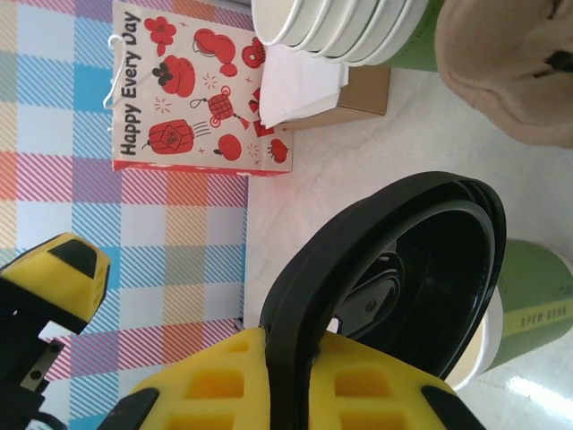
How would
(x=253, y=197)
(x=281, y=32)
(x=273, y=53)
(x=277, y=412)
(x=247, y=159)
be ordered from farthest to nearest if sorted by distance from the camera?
(x=253, y=197) → (x=247, y=159) → (x=273, y=53) → (x=281, y=32) → (x=277, y=412)

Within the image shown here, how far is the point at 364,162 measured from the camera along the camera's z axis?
0.400m

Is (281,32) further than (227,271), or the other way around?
(227,271)

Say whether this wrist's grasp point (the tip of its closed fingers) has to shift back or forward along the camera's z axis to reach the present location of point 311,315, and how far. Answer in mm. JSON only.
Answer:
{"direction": "back", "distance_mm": 23}

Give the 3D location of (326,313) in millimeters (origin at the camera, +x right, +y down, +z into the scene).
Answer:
(9, 20, 71)

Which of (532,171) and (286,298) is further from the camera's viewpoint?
(532,171)

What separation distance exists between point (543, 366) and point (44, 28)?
0.846 metres

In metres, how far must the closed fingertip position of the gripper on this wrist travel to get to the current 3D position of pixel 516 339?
0.133

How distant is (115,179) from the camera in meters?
0.696

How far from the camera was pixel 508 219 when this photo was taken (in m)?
0.250

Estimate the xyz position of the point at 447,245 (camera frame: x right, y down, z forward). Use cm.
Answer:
(5.5, 1.0, 11.7)

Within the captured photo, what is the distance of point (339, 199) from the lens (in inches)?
17.50

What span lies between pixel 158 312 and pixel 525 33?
75.1cm

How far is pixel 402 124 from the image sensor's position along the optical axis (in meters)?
0.346

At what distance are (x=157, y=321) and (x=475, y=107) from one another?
28.95 inches

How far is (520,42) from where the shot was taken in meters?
0.179

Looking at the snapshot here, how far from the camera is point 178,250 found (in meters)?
0.759

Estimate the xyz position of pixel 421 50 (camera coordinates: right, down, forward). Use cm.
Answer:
(9.0, -10.8, 22.7)

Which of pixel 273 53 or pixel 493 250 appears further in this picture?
pixel 273 53

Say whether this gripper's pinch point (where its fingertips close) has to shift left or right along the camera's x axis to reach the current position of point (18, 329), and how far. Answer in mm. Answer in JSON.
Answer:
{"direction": "left", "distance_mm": 165}

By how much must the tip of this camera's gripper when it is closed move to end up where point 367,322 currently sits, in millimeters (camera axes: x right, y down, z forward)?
(29, 3, 33)

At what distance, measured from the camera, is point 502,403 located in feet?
0.825

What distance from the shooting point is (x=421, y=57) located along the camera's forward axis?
0.235 m

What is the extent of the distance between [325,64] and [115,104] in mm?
272

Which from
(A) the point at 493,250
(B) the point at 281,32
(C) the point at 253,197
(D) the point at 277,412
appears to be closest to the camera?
(D) the point at 277,412

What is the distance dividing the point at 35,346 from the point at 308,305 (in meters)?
0.235
